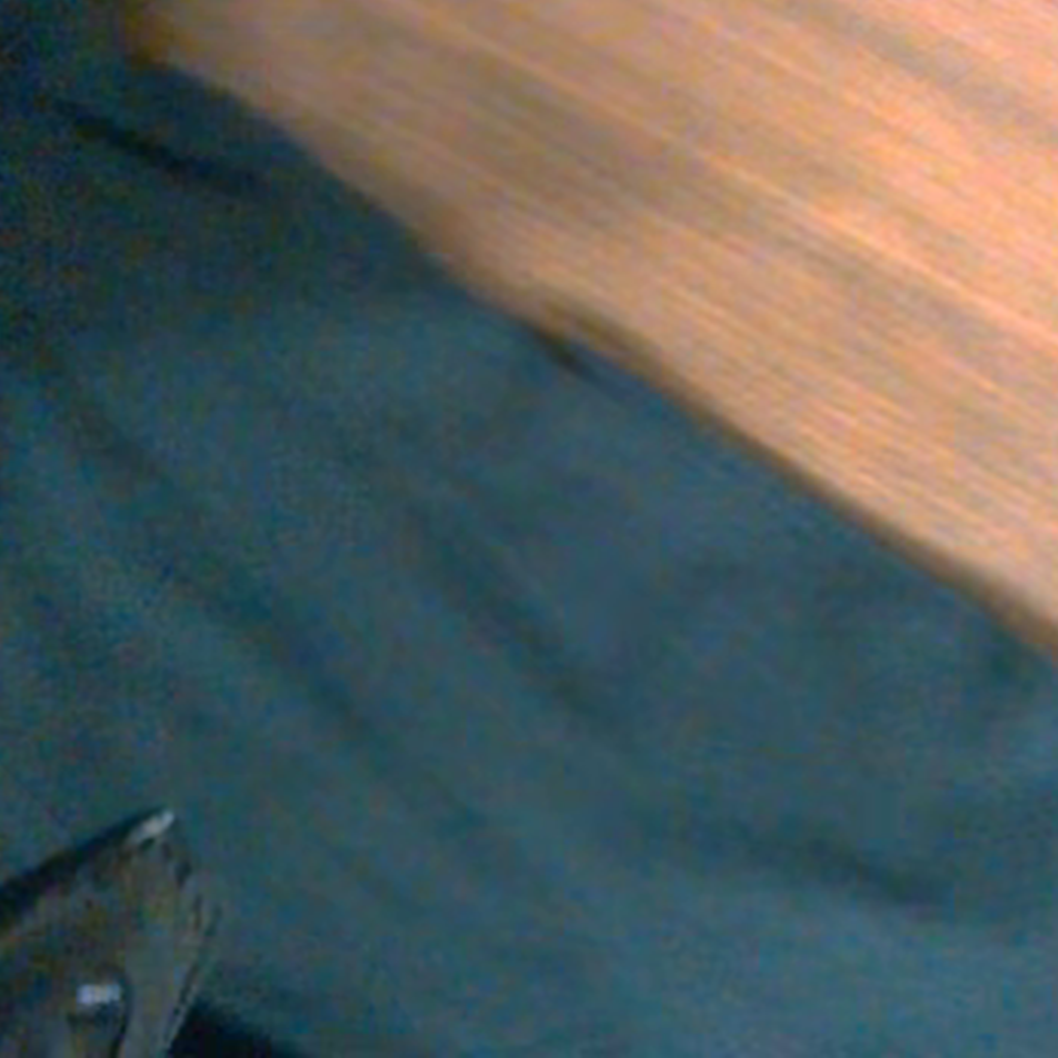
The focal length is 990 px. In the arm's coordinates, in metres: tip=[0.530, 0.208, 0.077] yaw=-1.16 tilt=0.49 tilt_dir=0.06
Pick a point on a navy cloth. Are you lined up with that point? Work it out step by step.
Navy cloth: pixel (251, 550)
Where the gripper would land: (572, 719)
Offset right in the picture ≈ -0.054 m
Offset up in the picture ≈ 0.030 m
Picture right, in the arm's axes = (cos(yaw), sin(yaw)) = (cos(-1.16), sin(-1.16)) = (0.399, -0.917)
Picture up, in the arm's axes = (-sin(yaw), cos(yaw)) = (0.917, 0.399)
Move = offset right * picture right + offset up * picture up = -0.054 * (0.399, -0.917) + 0.030 * (0.917, 0.399) = (0.006, 0.061) m
Target = tip + move = (0.530, 0.208) + (0.006, 0.061) = (0.536, 0.269) m
Distance to move = sqrt(0.006^2 + 0.061^2) = 0.061 m
Lined up (within 0.02 m)? 0.061 >= 0.02, so no
